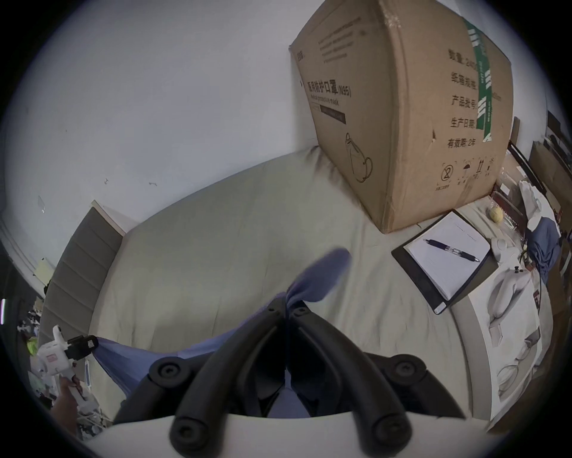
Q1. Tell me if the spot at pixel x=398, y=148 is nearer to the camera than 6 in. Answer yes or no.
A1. no

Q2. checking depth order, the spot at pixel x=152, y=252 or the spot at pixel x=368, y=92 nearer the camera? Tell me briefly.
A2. Going with the spot at pixel x=368, y=92.

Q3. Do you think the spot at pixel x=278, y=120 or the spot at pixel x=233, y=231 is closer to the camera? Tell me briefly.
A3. The spot at pixel x=233, y=231 is in front.

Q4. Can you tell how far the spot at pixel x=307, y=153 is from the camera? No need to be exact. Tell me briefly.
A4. Roughly 28 in from the viewpoint.

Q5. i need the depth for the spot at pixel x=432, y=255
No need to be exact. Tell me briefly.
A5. Estimated at 10 in.

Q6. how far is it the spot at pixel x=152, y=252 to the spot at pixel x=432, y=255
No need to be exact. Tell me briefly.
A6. Just about 37 in.

